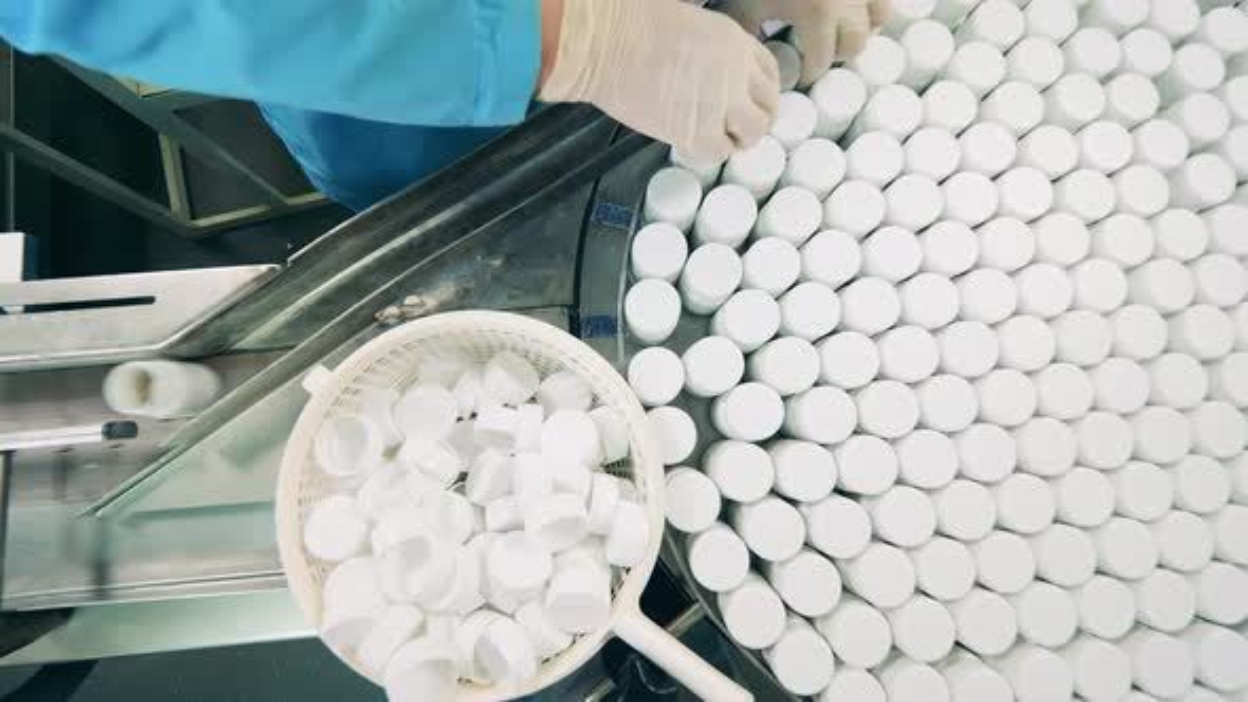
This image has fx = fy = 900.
Edge to edge, the white bottle cap at pixel x=857, y=633 spans 0.040 m.
